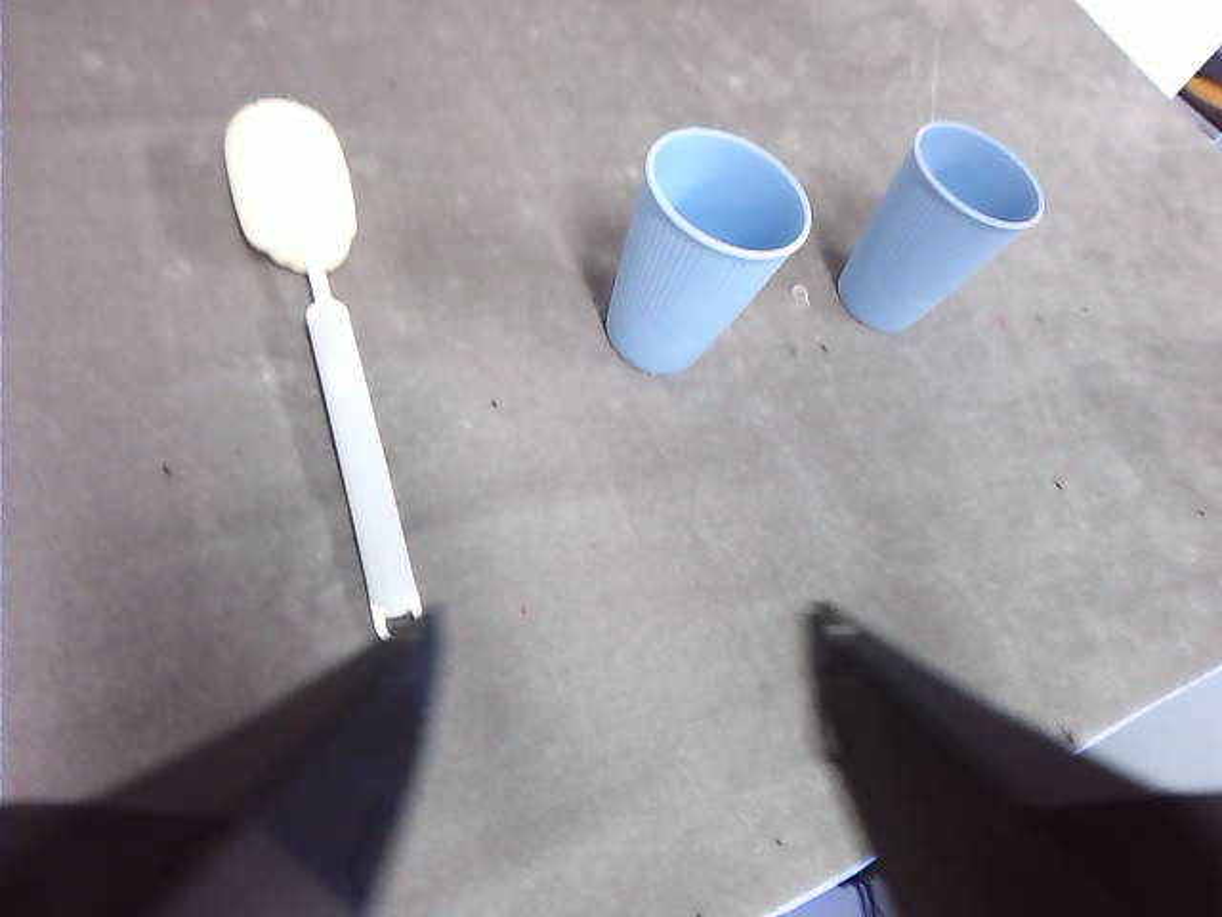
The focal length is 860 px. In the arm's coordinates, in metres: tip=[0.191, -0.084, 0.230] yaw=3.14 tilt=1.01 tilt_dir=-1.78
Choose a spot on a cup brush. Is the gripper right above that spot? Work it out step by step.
Cup brush: at (352, 430)
Where the gripper would land: (435, 891)
Offset right in the image ≈ -0.059 m
Offset up in the image ≈ 0.173 m
Image right, in the arm's axes = (cos(yaw), sin(yaw)) = (cos(3.14), sin(3.14)) = (-1.000, 0.002)
Image up, in the arm's axes = (-sin(yaw), cos(yaw)) = (-0.002, -1.000)
Move = offset right * image right + offset up * image up = -0.059 * (-1.000, 0.002) + 0.173 * (-0.002, -1.000) = (0.059, -0.173) m
Target = tip + move = (0.191, -0.084) + (0.059, -0.173) = (0.250, -0.257) m
Distance to move = sqrt(0.059^2 + (-0.173)^2) = 0.183 m
Lined up (within 0.02 m)? 0.183 >= 0.02, so no
